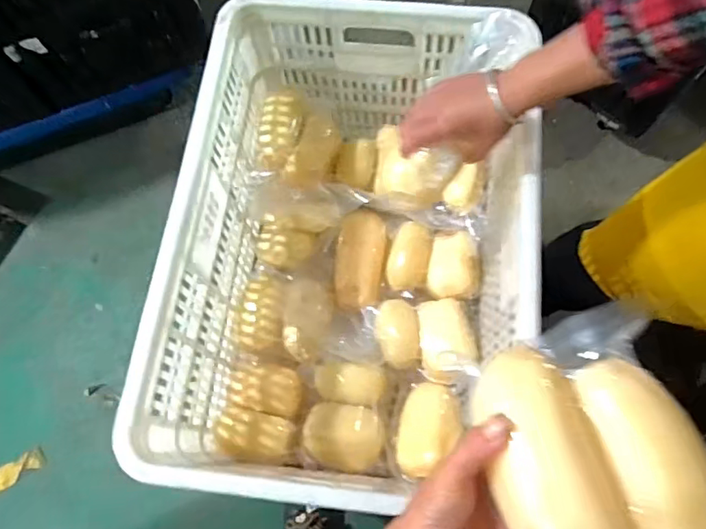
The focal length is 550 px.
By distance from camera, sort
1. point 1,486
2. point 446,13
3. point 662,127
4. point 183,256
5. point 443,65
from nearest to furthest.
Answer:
point 183,256 → point 446,13 → point 443,65 → point 1,486 → point 662,127

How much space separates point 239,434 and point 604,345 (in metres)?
0.543

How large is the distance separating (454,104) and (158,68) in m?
0.993

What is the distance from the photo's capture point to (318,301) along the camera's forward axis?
834 millimetres

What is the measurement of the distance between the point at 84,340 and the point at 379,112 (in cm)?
93.3

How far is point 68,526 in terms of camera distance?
4.033 feet

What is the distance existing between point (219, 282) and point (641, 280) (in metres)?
0.600

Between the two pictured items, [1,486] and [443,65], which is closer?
[443,65]

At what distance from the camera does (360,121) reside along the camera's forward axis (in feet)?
3.118

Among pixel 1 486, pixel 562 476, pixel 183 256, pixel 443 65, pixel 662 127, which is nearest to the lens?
pixel 562 476

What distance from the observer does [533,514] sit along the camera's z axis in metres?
0.318

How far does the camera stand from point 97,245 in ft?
4.584

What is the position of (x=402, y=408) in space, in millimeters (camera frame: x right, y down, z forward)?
(73, 211, 803)

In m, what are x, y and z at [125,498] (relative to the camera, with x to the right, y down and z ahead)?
(-0.530, 0.546, 1.294)

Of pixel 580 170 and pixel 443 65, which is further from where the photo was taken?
pixel 580 170

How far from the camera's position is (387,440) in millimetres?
780

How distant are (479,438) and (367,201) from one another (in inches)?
21.90

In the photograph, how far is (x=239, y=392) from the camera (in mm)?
791

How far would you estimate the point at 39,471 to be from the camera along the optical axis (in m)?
1.266

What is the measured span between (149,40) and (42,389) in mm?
848

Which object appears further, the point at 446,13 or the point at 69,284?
the point at 69,284

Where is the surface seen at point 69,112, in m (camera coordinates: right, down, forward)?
(-0.682, -0.366, 1.339)

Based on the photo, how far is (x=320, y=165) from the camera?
830 mm
